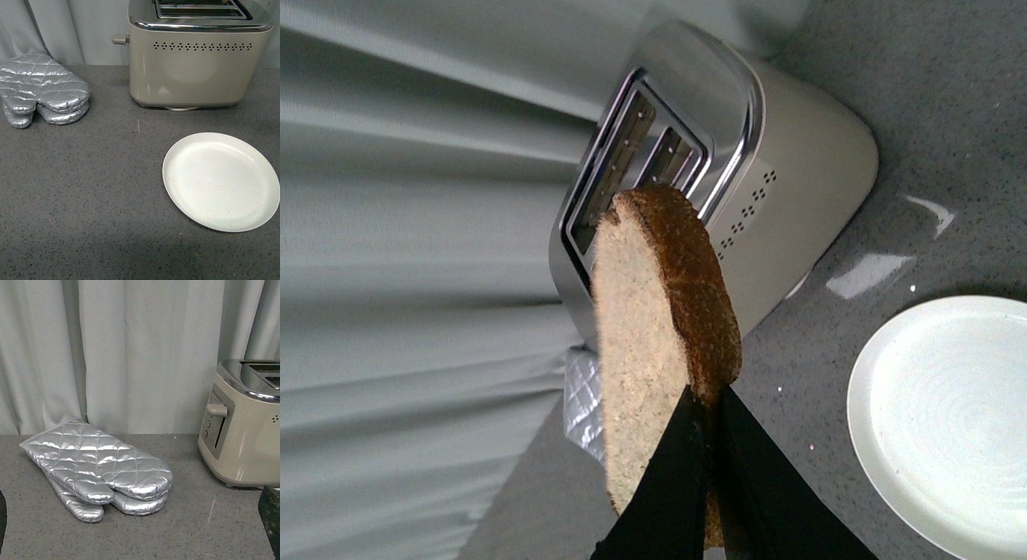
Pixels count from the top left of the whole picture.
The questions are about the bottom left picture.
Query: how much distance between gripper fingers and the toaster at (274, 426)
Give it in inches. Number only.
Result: 17.0
